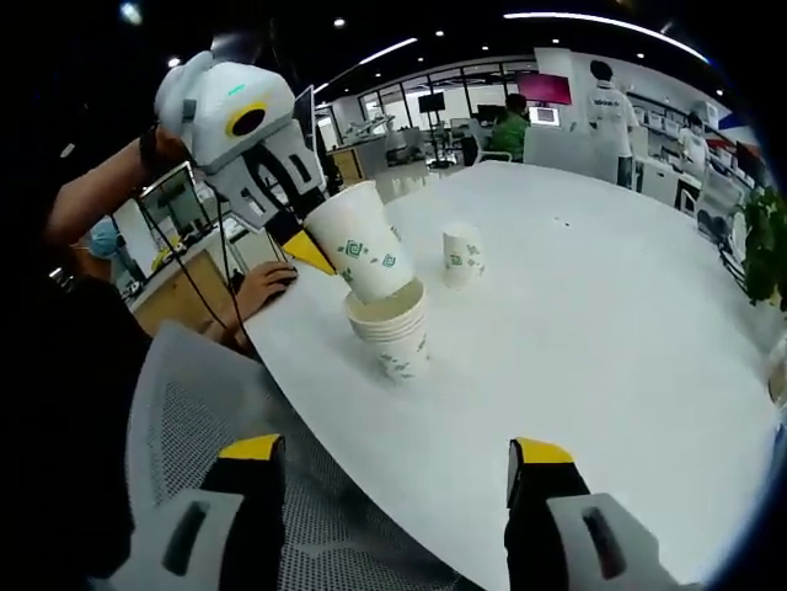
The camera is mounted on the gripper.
Query: Tell me the distance from the camera to the cup located at (462, 253). Measure in cm. Use a full sentence.
Result: From where the picture was taken, the cup located at (462, 253) is about 33.4 centimeters away.
Query: How much is the width of the cup located at (462, 253), in cm? Use a full sentence.
Result: For the cup located at (462, 253), the width is 5.6 centimeters.
